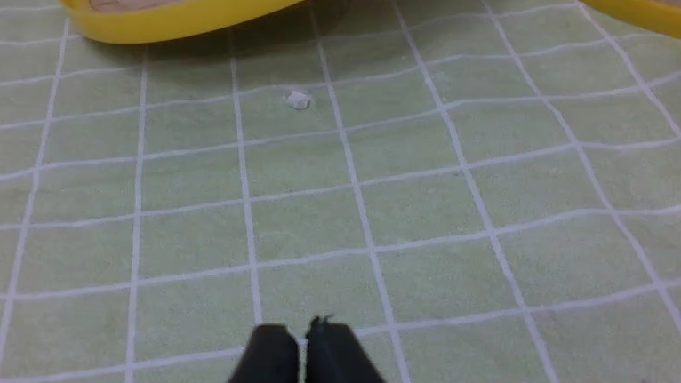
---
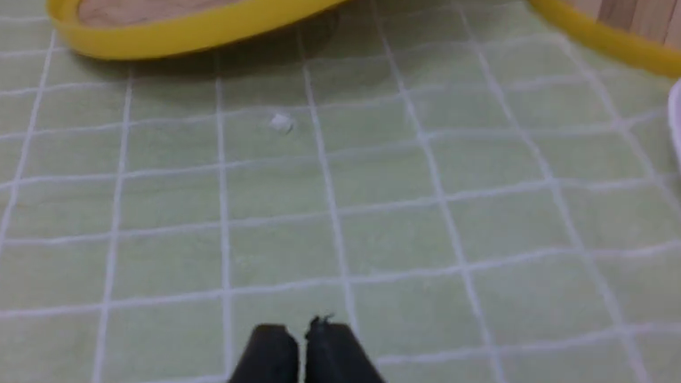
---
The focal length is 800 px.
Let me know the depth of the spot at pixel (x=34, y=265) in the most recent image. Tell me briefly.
I'd say 12.4 inches.
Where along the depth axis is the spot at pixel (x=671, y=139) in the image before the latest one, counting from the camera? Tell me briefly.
Roughly 14.0 inches from the viewpoint.
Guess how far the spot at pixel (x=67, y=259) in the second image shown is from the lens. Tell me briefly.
About 12.6 inches.
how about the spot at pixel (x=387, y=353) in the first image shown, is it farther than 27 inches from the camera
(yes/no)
No
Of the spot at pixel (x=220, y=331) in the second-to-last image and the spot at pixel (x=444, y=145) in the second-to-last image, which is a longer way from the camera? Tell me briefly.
The spot at pixel (x=444, y=145) in the second-to-last image sits farther back.
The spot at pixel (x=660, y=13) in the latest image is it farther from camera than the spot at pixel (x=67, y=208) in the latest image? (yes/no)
Yes
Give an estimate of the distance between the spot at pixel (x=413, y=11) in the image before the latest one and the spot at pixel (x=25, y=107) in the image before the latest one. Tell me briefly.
Just about 8.3 inches.
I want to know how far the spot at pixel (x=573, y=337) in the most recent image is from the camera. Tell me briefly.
11.8 inches.
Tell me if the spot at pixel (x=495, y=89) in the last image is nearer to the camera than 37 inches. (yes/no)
Yes
